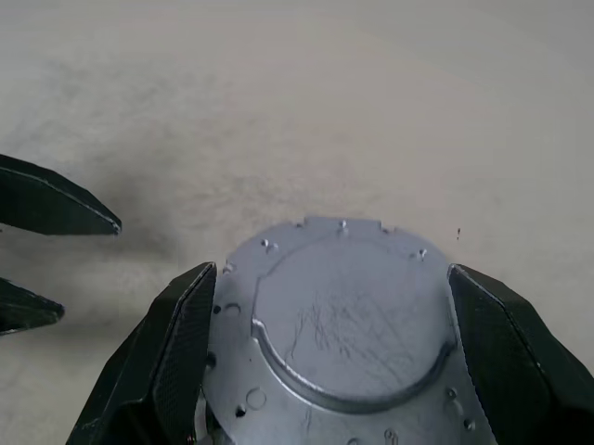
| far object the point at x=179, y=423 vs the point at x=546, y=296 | The point at x=546, y=296. |
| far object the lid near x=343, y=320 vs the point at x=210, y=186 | The point at x=210, y=186. |
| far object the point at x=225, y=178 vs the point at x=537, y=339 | The point at x=225, y=178. |
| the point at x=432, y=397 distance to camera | 9 cm. |
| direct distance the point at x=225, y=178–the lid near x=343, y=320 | 11 cm. |
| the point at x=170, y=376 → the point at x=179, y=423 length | 1 cm. |
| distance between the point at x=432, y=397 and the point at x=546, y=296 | 7 cm. |
